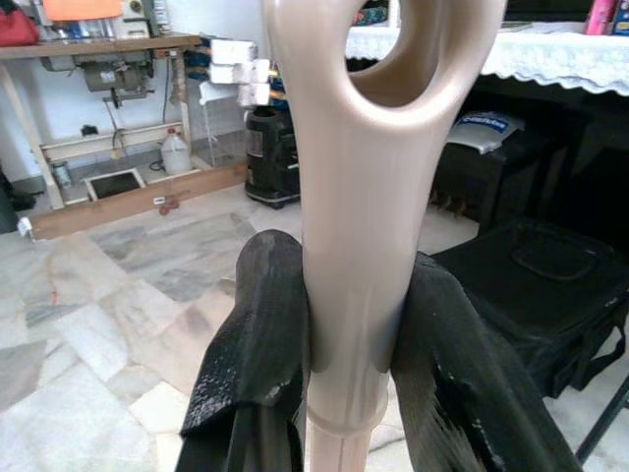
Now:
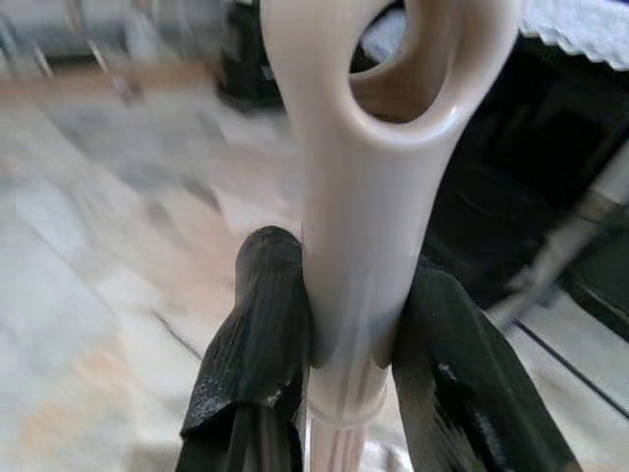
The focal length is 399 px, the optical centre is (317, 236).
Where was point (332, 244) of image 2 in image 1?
moved
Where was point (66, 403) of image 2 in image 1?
out of view
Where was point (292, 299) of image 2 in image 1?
on the gripper
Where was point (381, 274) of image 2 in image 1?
moved
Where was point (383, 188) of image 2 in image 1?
moved
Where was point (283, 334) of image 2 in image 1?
on the gripper
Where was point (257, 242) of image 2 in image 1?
on the gripper
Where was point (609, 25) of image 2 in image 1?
out of view
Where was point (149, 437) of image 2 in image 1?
out of view
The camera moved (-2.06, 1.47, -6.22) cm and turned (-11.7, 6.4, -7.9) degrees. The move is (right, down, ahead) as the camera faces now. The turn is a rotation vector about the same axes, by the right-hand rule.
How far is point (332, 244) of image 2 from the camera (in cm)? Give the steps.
Same point in image 1: it moved, so can't triangulate
Depth by eye ≈ 6.6 cm
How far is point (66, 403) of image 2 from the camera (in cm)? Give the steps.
Same point in image 1: out of view, so can't triangulate
Depth by eye ≈ 80.7 cm
